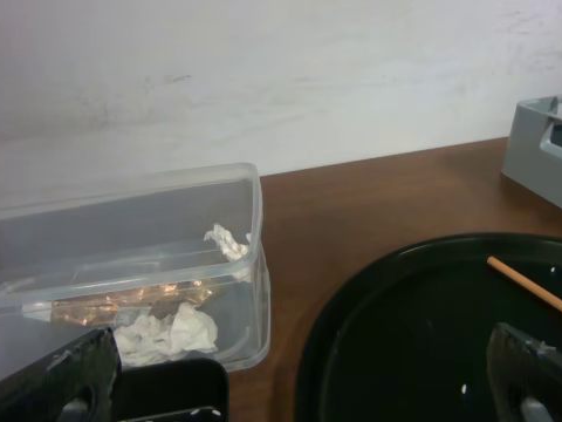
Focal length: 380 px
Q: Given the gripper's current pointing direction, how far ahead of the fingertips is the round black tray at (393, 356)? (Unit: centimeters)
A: 14.6 centimeters
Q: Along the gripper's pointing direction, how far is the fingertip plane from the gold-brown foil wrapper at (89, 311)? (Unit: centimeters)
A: 17.2 centimeters
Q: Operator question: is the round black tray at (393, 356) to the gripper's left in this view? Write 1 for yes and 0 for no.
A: 0
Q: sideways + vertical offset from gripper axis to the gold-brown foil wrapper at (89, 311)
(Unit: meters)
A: left: 0.177 meters / down: 0.138 meters
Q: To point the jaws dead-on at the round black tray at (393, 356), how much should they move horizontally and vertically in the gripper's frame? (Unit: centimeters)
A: right: 7.0 centimeters / down: 16.0 centimeters
